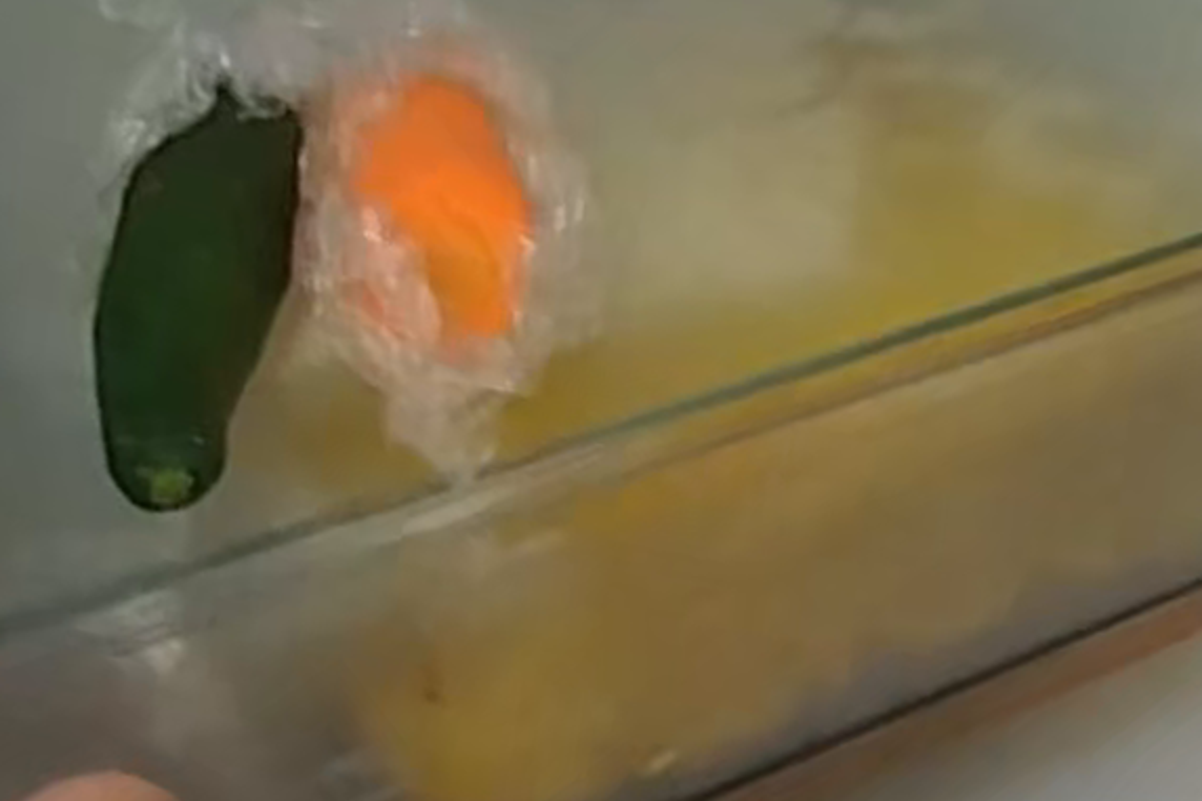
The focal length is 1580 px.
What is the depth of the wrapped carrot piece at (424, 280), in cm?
29.9
